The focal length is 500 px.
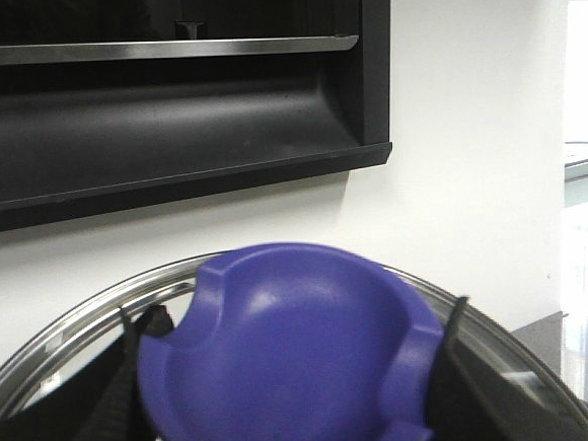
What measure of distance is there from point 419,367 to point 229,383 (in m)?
0.039

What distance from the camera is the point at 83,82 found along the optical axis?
0.417m

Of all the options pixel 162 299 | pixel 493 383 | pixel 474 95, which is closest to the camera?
pixel 493 383

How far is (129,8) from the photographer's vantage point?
0.420 m

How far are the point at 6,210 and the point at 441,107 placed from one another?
49.2cm

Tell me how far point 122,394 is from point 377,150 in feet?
1.470

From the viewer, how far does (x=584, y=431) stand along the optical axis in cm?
7.0

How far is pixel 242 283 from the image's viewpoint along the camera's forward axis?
12.1cm

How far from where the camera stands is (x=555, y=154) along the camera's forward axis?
0.744 meters

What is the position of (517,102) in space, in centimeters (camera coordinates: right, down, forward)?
(30.7, -16.2, 68.7)

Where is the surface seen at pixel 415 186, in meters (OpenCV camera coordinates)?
(0.154, -0.044, 0.635)

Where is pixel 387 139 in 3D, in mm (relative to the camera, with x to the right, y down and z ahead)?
(98, -85, 520)

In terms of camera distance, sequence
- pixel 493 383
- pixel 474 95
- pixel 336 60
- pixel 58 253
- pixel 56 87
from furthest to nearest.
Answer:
pixel 474 95 > pixel 336 60 > pixel 58 253 > pixel 56 87 > pixel 493 383

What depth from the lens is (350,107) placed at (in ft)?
1.664

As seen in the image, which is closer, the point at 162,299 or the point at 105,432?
the point at 105,432

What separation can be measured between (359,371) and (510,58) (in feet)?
2.192

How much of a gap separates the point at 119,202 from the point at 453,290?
1.575 feet

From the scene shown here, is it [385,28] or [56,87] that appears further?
[385,28]

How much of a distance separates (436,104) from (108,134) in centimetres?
39.7

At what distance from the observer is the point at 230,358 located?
0.355 ft

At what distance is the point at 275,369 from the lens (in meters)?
0.109

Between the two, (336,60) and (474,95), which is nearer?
(336,60)

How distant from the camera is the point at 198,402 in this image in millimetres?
99
